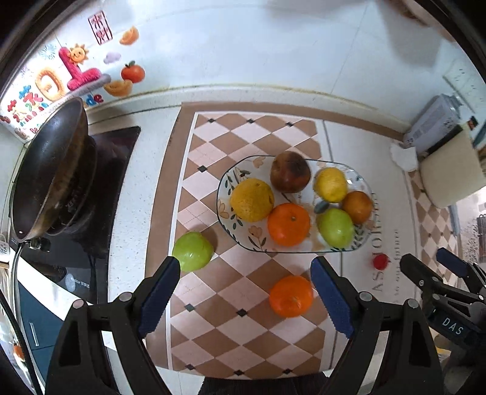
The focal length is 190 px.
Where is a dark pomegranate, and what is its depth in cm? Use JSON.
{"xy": [290, 172], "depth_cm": 25.2}
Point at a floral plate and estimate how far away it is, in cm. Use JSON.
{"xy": [363, 240], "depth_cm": 26.3}
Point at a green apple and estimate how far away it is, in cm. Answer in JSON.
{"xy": [336, 227], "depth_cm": 24.4}
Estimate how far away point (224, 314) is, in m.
0.256
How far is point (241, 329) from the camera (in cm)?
24.9
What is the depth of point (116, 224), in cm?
29.6
